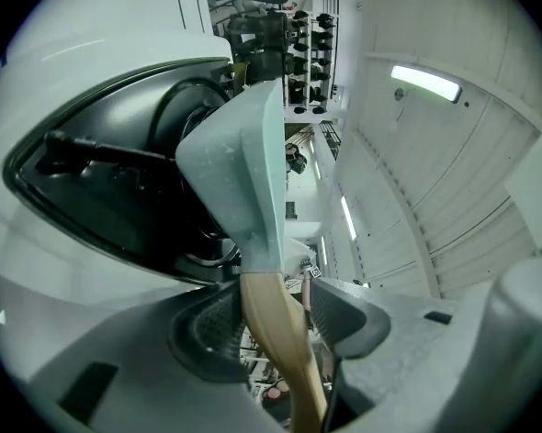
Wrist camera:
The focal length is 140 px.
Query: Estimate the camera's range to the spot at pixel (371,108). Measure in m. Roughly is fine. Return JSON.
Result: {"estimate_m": 2.08}
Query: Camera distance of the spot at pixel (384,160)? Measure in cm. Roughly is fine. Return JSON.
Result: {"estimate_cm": 208}
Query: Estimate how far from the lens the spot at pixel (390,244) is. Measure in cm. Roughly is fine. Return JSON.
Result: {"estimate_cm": 217}
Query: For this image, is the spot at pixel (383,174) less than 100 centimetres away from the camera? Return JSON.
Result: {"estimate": false}
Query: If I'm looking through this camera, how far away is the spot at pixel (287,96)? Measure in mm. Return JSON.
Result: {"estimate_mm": 2165}
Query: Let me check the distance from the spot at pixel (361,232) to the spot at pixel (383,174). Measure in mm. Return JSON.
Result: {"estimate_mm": 1723}
